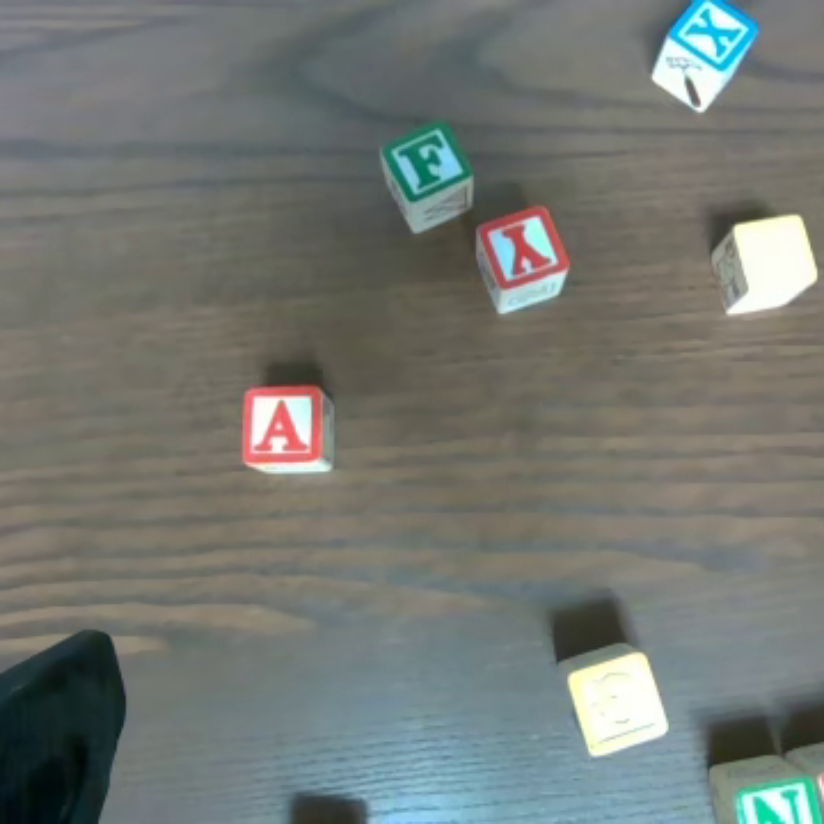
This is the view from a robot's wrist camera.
**Question:** Advance the TCP 0.2 meters along its approach direction: would it remain short of the yellow-faced cube at pixel (x=609, y=674)? Return a boolean.
**Answer:** False

**Question:** how much left or right till im lined up with the red-lettered cube at pixel (x=289, y=433)
[m]
**Answer:** left by 0.071

**Question:** Determine the axial distance between the fingertips and the green-faced cube at pixel (x=426, y=163). [m] Digits only.
**Answer:** 0.251

**Question:** Relative to my fingertips, how far to the side is the yellow-faced cube at pixel (x=609, y=674) (m)?
**Answer:** right by 0.050

